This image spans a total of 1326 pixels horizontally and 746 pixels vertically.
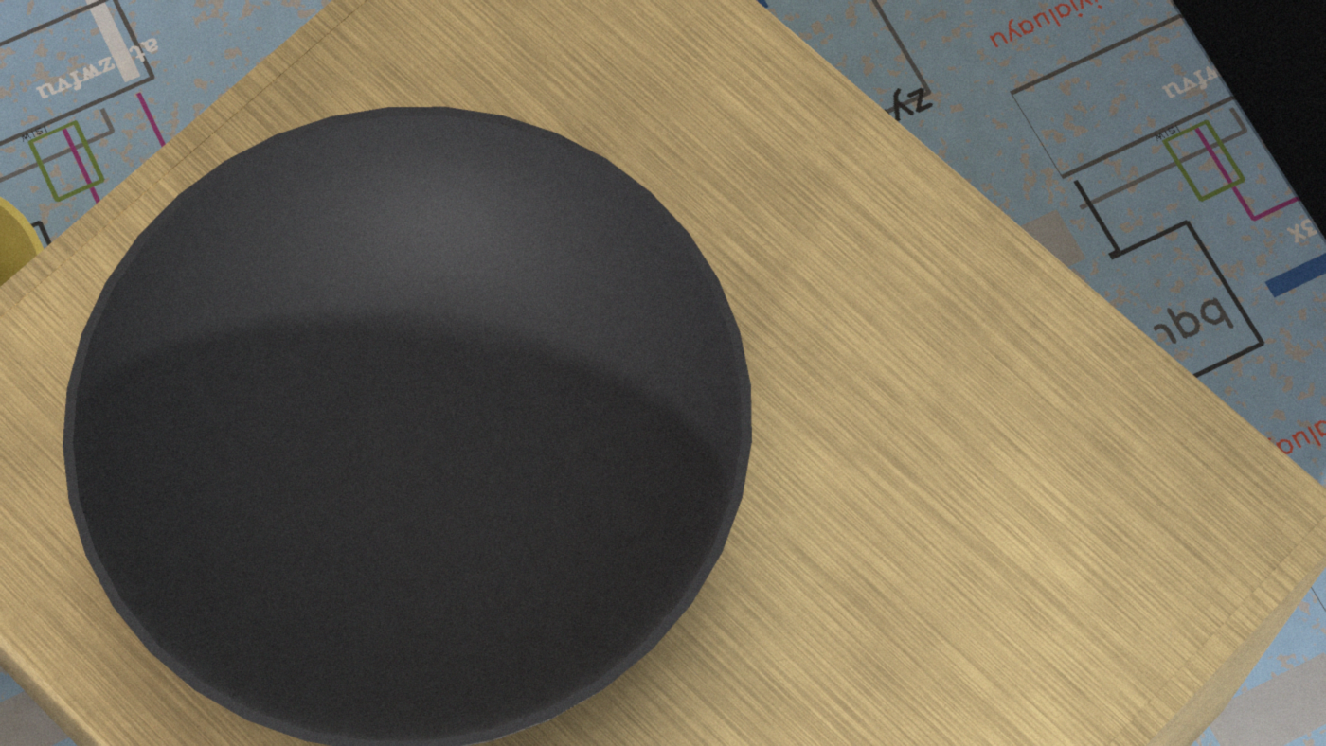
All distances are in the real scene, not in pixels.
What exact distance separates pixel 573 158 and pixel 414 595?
0.460ft

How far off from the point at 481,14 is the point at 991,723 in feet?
0.938

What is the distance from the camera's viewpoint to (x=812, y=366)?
89.0 centimetres

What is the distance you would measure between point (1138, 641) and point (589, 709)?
0.546 ft

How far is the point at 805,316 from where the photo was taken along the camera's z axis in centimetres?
89.6

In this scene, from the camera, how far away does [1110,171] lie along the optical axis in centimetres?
117.3

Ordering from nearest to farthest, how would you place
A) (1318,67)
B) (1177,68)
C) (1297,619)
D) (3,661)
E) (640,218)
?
1. (640,218)
2. (3,661)
3. (1297,619)
4. (1177,68)
5. (1318,67)

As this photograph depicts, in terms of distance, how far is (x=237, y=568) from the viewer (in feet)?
2.802

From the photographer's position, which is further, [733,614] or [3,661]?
[3,661]

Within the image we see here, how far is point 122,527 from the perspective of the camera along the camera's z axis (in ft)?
2.719

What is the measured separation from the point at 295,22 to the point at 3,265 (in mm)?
175

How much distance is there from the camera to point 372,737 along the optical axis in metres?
0.801

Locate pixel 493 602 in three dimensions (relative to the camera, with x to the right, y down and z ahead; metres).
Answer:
(-0.051, 0.069, 0.858)

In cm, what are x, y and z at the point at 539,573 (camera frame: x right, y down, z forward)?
(-3.7, 6.0, 86.0)

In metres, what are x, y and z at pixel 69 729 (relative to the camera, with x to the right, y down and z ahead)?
(-0.211, 0.127, 1.013)

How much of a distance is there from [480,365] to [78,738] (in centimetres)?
24.1

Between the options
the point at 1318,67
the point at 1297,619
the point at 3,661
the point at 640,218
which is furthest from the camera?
the point at 1318,67

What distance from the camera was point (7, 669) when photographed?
1068 millimetres

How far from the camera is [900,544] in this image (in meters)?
0.869

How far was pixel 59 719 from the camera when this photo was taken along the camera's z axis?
101.8 cm

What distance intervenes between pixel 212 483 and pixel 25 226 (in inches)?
9.17
